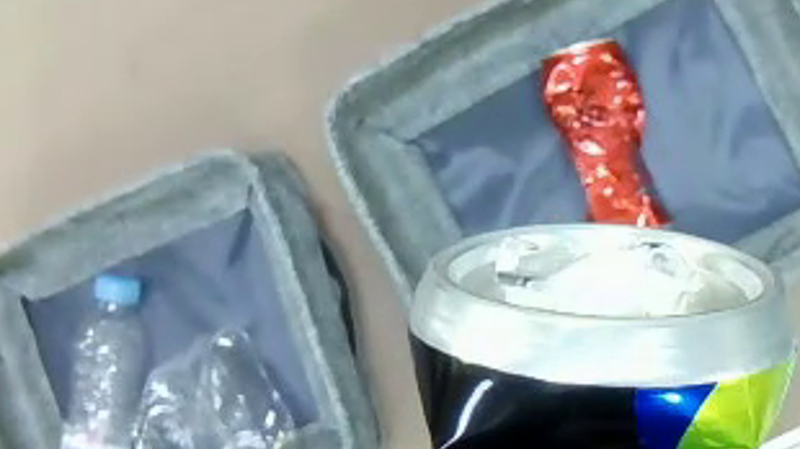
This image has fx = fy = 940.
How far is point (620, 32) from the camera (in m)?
0.581
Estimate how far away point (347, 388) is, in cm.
57.3
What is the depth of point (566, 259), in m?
0.121
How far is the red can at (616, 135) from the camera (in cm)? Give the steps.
Physical size ≈ 4.6 cm
Edge pixels: (572, 150), (643, 127)
Size in the image = √((643 − 572)² + (150 − 127)²) = 75 px
Depth = focal length × physical size ÷ size in the image = 940 × 4.6 ÷ 75 = 57.7 cm
